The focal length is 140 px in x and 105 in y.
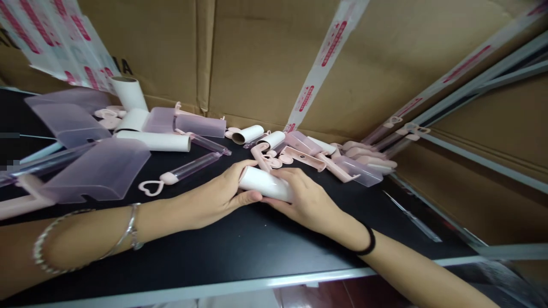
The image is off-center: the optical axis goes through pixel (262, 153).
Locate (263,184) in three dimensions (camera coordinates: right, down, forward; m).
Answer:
(0.002, 0.064, 0.208)

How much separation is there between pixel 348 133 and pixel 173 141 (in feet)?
1.869

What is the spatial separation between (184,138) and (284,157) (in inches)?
9.78

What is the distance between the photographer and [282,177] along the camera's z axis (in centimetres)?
20.4

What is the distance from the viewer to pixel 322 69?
1.136 feet

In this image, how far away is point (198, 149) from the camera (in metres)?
0.306

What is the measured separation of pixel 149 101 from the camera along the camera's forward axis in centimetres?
38.6

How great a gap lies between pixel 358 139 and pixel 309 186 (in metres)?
0.513

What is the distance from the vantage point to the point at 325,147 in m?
0.465

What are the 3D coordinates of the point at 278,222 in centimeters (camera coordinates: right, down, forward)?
(2.7, 14.8, 21.9)

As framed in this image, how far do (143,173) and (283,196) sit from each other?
9.46 inches

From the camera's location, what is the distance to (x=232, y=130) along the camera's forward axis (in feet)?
1.409

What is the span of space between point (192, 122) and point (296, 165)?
331 mm

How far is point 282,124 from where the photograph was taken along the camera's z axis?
0.472 m

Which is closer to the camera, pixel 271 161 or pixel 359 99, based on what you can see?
pixel 271 161

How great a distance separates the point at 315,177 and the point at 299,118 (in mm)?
257

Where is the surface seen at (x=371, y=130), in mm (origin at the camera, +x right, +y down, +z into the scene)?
(433, -119, 539)

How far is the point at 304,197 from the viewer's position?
185 mm

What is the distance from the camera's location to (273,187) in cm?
20.8
